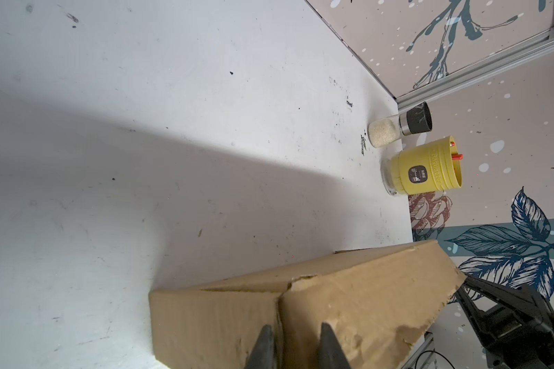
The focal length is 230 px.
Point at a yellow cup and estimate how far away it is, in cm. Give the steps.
Pixel: (424, 170)
Endpoints: (418, 146), (425, 192)
Size in the image = √((425 - 418)² + (192 - 146)²) = 47 px
True size ≈ 10.5 cm
Depth = focal length × true size / size in the image = 230 × 10.5 / 47 = 51.4 cm
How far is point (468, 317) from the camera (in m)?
0.276
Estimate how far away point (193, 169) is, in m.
0.242
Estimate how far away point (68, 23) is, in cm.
18.4
